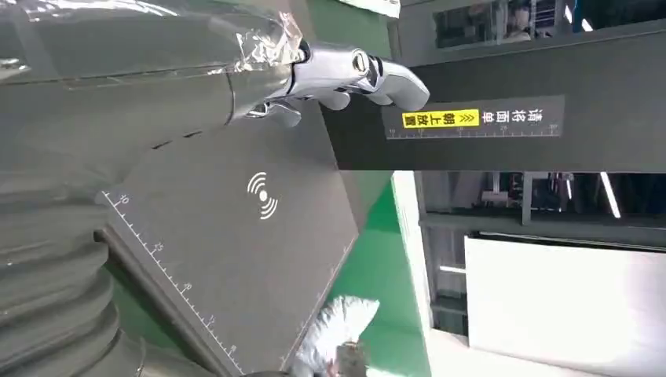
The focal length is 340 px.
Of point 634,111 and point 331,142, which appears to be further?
point 331,142

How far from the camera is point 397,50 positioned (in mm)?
2683

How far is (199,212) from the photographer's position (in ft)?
1.02

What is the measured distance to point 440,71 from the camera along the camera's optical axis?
397 mm

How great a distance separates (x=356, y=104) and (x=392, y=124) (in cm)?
5.7

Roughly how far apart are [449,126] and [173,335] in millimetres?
383

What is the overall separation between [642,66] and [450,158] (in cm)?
21.0

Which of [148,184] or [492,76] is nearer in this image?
[148,184]

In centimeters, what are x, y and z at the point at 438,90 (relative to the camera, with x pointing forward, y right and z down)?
(41.0, 12.3, -12.1)

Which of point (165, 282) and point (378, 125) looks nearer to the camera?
point (165, 282)

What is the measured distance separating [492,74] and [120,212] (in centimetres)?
38.5

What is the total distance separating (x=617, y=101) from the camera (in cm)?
33.8

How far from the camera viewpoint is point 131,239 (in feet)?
0.83

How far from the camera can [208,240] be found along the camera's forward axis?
0.32 m

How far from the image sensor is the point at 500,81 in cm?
37.4

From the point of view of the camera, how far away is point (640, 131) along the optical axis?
1.131 ft

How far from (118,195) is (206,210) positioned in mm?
83

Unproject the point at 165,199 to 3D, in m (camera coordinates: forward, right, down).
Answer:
(0.279, -0.144, 0.008)

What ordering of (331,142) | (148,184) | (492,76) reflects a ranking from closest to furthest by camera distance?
1. (148,184)
2. (492,76)
3. (331,142)

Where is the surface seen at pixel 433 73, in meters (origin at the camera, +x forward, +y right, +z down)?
(0.402, 0.114, -0.139)

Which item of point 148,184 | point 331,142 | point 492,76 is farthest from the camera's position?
point 331,142

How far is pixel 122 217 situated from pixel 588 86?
0.45m

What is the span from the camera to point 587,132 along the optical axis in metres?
0.37
